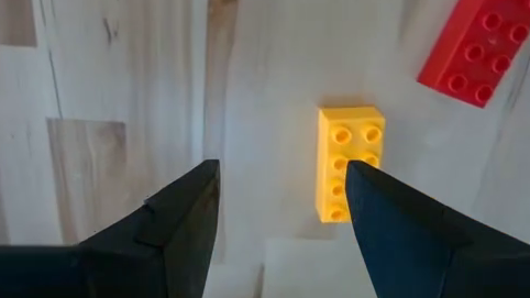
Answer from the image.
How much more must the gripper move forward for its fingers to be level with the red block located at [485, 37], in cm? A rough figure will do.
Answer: Roughly 8 centimetres ahead of the tips.
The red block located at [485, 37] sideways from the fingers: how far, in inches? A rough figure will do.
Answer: 4 inches right, approximately.
